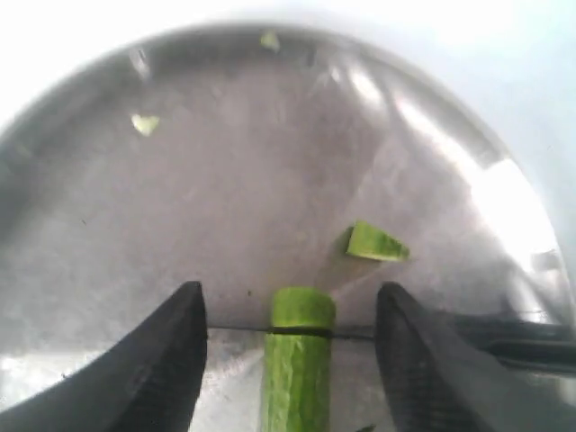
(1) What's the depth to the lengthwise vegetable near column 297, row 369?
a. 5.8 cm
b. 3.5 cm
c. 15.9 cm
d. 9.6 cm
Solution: c.
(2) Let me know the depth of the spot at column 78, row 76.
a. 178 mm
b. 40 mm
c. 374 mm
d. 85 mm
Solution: a.
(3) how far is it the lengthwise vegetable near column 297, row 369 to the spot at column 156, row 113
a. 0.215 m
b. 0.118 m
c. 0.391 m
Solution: b.
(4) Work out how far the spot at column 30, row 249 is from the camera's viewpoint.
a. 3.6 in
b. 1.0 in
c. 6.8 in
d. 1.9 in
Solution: c.
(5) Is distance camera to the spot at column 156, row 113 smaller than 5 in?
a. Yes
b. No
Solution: b.
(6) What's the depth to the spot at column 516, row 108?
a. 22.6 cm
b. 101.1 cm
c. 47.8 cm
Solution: a.
